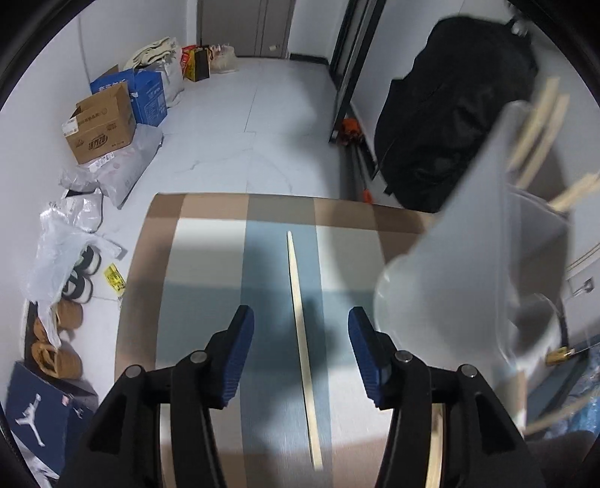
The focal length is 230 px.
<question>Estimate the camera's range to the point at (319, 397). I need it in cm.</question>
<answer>The depth is 14.2 cm.</answer>
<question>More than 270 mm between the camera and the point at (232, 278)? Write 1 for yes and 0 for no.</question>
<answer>0</answer>
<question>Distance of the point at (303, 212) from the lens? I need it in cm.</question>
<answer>Looks like 21.1 cm.</answer>
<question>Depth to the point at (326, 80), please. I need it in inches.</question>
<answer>54.1 in from the camera.</answer>
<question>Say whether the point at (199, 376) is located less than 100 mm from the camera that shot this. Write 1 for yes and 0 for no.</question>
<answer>1</answer>
